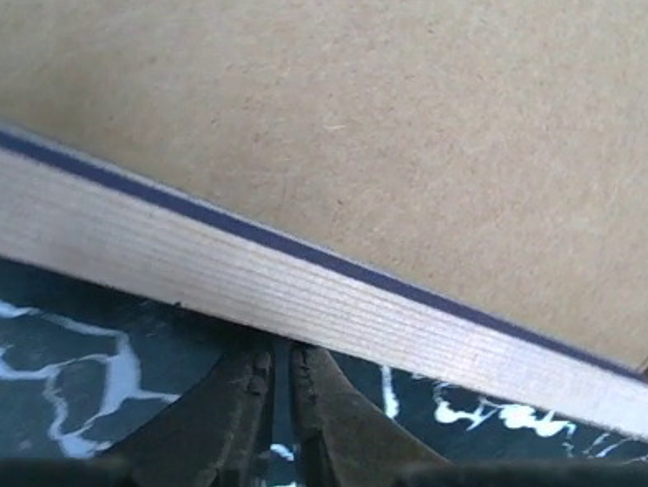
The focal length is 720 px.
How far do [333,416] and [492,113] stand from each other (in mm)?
76

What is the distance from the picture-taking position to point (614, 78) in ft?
0.494

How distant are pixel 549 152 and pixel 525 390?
2.51 inches

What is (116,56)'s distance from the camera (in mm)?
109

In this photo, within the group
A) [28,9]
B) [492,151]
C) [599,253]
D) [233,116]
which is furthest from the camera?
[599,253]

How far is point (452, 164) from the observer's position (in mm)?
146

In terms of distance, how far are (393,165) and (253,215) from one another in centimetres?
2.9

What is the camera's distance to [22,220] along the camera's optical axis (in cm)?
11.1

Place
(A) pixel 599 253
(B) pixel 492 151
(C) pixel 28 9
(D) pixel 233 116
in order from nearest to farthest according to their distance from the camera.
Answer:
1. (C) pixel 28 9
2. (D) pixel 233 116
3. (B) pixel 492 151
4. (A) pixel 599 253

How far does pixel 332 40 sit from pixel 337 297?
0.168 ft

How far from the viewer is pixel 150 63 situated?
11.2 cm

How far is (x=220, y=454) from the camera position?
7.9 cm

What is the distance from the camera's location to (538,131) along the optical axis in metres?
0.150

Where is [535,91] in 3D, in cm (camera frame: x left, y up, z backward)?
(-4.2, 3.0, -14.4)

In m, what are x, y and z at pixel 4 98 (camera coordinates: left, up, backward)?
(0.049, 0.022, -0.106)

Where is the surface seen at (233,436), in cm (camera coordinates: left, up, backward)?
(1.1, -2.4, -8.6)

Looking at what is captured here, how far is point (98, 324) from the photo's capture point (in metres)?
0.132

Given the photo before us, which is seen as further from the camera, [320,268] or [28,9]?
[320,268]

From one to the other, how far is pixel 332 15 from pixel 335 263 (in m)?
0.048

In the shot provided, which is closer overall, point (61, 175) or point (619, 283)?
point (61, 175)

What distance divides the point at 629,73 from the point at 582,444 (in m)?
0.125

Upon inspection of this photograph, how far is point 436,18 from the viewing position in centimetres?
12.7

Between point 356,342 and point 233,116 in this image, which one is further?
point 356,342
